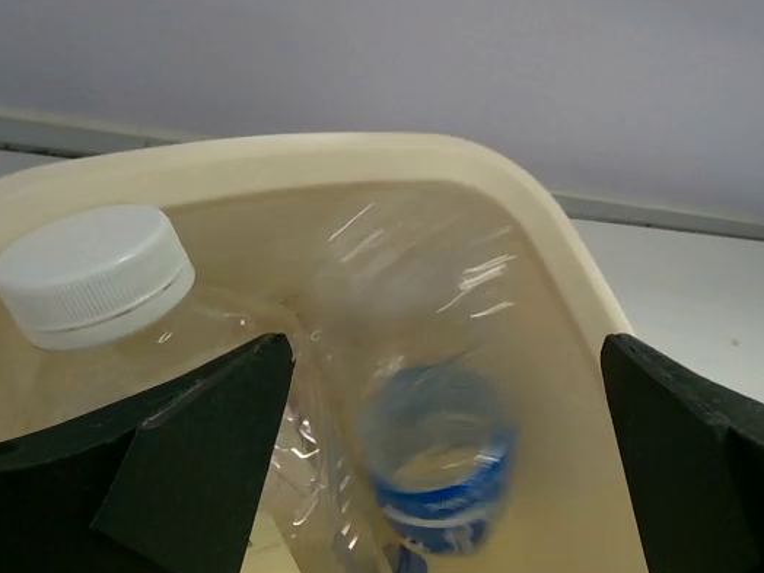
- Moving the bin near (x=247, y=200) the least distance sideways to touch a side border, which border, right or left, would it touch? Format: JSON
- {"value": "left"}
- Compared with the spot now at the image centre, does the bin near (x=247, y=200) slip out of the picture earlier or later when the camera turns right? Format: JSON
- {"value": "earlier"}
